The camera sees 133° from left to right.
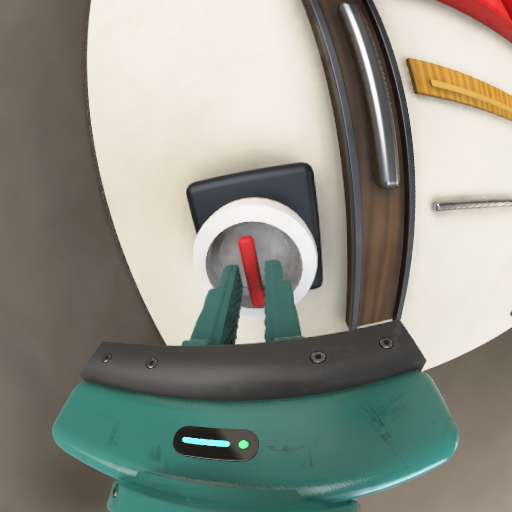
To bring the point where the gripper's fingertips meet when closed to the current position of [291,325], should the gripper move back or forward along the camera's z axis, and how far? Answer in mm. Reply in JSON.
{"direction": "back", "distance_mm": 67}

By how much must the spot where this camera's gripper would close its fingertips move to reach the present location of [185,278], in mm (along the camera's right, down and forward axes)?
(-94, 17, 135)

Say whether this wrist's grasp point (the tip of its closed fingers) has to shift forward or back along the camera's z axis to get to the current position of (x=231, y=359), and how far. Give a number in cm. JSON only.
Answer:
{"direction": "back", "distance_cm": 9.4}

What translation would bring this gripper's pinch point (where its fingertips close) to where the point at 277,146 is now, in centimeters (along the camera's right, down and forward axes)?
(2.4, -12.9, 6.2)

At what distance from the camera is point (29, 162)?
50.2cm

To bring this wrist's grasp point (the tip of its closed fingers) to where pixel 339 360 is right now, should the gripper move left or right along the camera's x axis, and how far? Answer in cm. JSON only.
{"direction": "right", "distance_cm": 2.4}

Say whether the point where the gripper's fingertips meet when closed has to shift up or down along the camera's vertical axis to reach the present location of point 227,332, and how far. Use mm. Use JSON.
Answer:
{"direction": "down", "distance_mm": 21}

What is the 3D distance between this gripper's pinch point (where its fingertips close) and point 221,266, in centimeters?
3.4

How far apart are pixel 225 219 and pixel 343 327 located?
26.1 cm

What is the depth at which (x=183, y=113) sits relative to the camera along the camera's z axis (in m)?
0.203

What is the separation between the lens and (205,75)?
0.183 meters

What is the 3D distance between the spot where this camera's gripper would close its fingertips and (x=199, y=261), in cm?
4.0

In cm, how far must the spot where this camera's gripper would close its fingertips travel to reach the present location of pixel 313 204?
8.6

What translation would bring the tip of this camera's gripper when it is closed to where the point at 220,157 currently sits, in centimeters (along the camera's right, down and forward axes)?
(-3.7, -12.0, 7.1)

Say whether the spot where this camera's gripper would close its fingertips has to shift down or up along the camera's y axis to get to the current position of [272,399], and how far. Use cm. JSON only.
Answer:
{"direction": "down", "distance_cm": 2.2}

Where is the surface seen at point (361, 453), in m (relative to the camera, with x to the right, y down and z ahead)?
(0.020, 0.038, 0.027)

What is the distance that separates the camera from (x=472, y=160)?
0.186 m

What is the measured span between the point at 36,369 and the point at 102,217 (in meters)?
0.836

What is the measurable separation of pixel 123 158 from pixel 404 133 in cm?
32.6

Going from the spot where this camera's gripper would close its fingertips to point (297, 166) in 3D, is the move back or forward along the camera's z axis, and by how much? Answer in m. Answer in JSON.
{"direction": "forward", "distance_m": 0.025}
